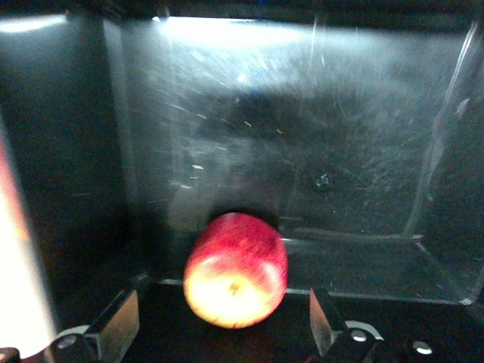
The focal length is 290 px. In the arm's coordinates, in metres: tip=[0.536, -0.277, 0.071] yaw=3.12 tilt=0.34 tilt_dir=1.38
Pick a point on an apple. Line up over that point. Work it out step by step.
Apple: pixel (236, 270)
Spot straight below the gripper: (233, 247)
Error right in the image: about 0.003 m
Error up in the image: about -0.011 m
Image right, in the arm's axes = (cos(yaw), sin(yaw)) = (cos(3.12), sin(3.12)) = (-1.000, 0.022)
Image up, in the arm's axes = (-sin(yaw), cos(yaw)) = (-0.022, -1.000)
Move = error right * image right + error up * image up = 0.003 * (-1.000, 0.022) + (-0.011) * (-0.022, -1.000) = (-0.003, 0.011) m
New position = tip + move = (0.536, -0.277) + (-0.003, 0.011) = (0.533, -0.266) m
Length of the move = sqrt((-0.003)^2 + 0.011^2) = 0.011 m
Lined up to begin with (within 0.02 m)? 0.011 < 0.02, so yes
